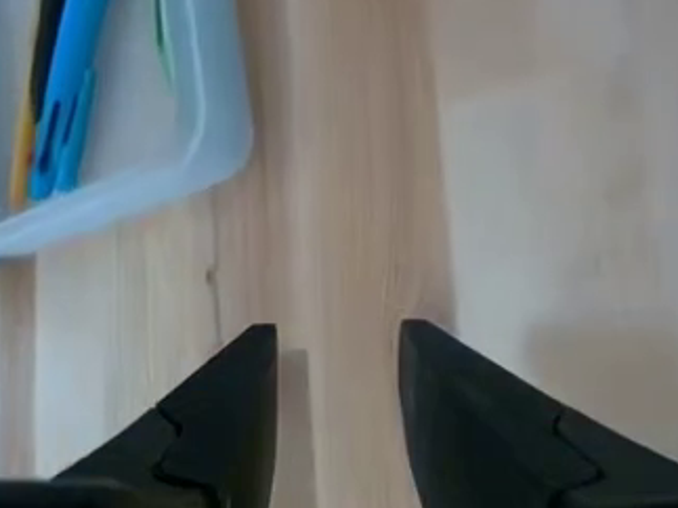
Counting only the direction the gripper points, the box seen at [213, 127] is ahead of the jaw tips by 3.1 inches.
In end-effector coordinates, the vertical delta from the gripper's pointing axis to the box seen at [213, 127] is 0.9 inches up.
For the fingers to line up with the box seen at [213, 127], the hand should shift 1.1 inches left.
